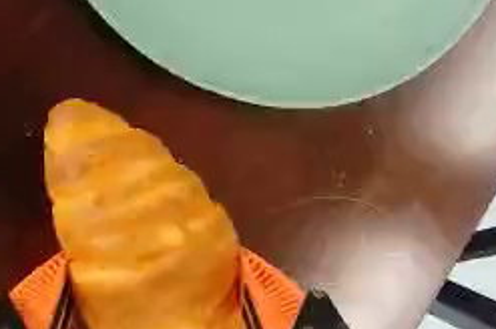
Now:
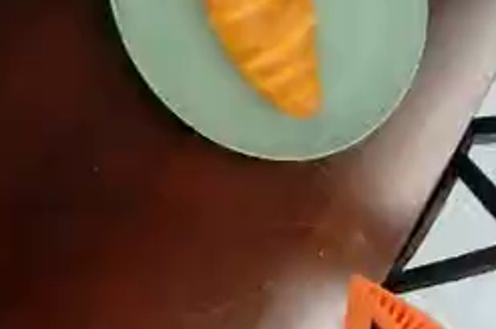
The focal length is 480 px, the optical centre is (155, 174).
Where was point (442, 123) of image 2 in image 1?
out of view
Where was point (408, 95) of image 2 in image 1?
[494, 3]
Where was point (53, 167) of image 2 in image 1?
out of view
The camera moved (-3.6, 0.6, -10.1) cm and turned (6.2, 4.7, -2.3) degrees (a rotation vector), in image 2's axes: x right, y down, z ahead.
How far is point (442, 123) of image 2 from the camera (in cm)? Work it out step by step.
Same point in image 1: out of view, so can't triangulate
Depth ~ 39.5 cm
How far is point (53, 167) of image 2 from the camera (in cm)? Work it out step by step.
Same point in image 1: out of view, so can't triangulate
Depth ~ 31.3 cm
